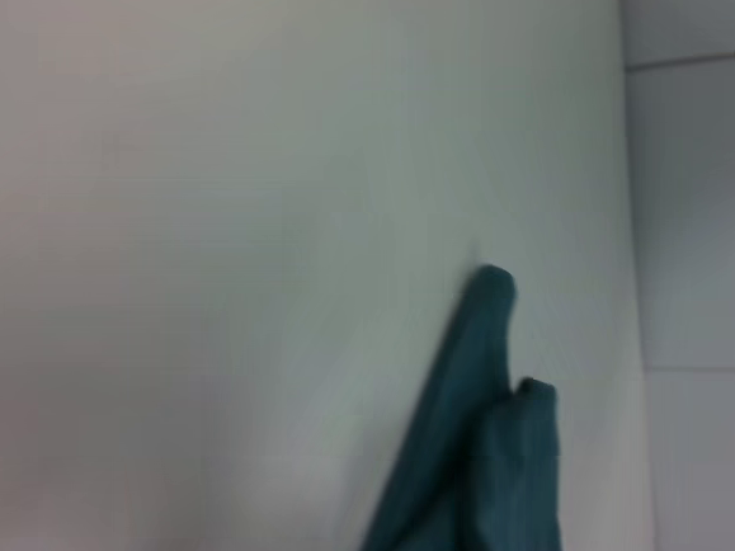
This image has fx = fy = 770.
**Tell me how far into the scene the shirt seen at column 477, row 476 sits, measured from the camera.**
26 centimeters

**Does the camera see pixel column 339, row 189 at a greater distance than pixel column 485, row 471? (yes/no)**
No

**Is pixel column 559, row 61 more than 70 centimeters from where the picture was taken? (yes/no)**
No

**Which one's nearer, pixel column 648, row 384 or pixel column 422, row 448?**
Pixel column 422, row 448

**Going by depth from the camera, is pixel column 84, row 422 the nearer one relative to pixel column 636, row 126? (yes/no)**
Yes

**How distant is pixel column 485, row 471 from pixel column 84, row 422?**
17 centimeters

